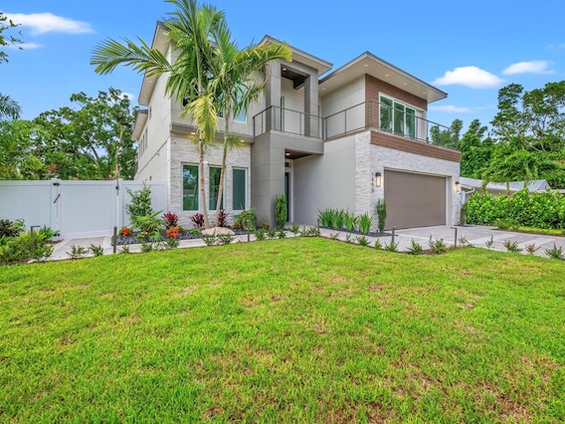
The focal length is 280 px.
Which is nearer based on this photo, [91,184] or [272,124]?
[91,184]

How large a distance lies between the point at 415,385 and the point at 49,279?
531 cm

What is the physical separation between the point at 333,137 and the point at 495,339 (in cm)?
993

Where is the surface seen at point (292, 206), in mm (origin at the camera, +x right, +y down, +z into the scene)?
(536, -268, 13670)

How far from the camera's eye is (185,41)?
26.7 ft

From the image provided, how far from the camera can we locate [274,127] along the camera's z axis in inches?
435

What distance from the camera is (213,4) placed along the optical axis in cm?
805

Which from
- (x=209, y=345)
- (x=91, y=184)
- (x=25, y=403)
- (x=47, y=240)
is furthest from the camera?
(x=91, y=184)

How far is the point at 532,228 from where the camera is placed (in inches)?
430

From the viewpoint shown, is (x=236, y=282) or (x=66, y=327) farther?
(x=236, y=282)

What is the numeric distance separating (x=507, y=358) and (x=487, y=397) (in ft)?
2.11

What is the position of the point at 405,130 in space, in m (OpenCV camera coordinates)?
(5.94, -3.91, 13.24)

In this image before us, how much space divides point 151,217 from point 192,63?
16.1 ft

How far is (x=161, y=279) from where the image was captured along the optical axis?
4.52m

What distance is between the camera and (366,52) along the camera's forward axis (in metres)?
10.4

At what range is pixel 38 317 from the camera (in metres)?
3.19

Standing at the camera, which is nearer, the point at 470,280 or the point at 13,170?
the point at 470,280

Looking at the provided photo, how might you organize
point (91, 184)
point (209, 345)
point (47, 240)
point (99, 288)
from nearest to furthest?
point (209, 345) < point (99, 288) < point (47, 240) < point (91, 184)

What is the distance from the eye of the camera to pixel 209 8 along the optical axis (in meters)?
7.99

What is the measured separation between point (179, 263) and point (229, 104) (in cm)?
565

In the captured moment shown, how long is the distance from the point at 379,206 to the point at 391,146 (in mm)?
2542

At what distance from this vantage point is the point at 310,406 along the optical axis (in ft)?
6.05

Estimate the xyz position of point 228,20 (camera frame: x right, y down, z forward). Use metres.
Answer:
(-1.61, -5.75, 8.39)
